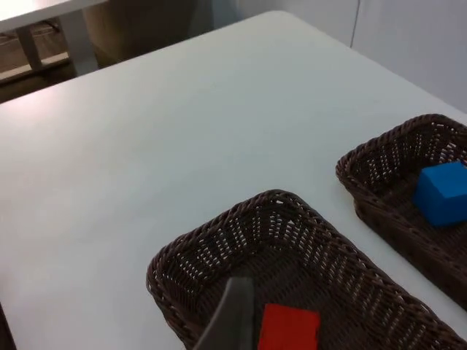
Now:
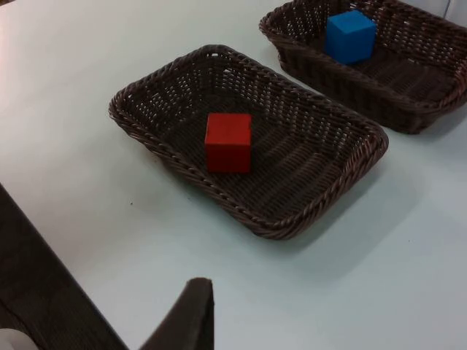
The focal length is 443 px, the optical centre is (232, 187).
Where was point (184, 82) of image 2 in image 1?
[240, 233]
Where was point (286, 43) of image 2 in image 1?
[368, 202]
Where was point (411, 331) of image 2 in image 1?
out of view
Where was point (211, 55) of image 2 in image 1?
[275, 201]
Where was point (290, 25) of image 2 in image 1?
[372, 164]
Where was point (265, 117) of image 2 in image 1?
[334, 293]
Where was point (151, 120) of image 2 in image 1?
[195, 280]
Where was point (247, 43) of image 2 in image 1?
[317, 169]
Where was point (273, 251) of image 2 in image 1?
out of view
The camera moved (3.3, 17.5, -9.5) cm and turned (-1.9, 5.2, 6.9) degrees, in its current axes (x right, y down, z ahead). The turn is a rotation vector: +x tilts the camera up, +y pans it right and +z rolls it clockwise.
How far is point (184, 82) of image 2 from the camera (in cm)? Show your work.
Match in image 1: (240, 233)
Lens distortion: small
Corrected for the turn = (240, 233) rotated by (1.9, -5.2, -6.9) degrees = (204, 219)
Disparity in y = 219 - 82 = 137 px
Pixels from centre = 219 - 187 = 32 px
Depth = (focal length * move down - pixels from centre * move ahead) / disparity = (443 * 17.5 - 32 * (-9.5)) / 137 = (7752.5 - (-304)) / 137 = 8056.5 / 137 = 58.8 cm
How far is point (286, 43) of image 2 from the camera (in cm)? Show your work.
Match in image 1: (368, 202)
Lens distortion: small
Corrected for the turn = (368, 202) rotated by (1.9, -5.2, -6.9) degrees = (325, 173)
Disparity in y = 173 - 43 = 130 px
Pixels from centre = 173 - 187 = -14 px
Depth = (focal length * move down - pixels from centre * move ahead) / disparity = (443 * 17.5 - (-14) * (-9.5)) / 130 = (7752.5 - 133) / 130 = 7619.5 / 130 = 58.6 cm
